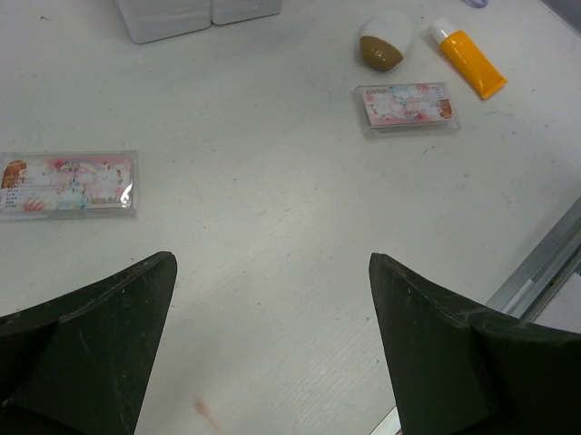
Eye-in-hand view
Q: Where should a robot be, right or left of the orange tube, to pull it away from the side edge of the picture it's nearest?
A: left
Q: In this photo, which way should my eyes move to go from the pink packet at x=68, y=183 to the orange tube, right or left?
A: right
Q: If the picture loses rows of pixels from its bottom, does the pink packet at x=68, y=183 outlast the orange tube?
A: no
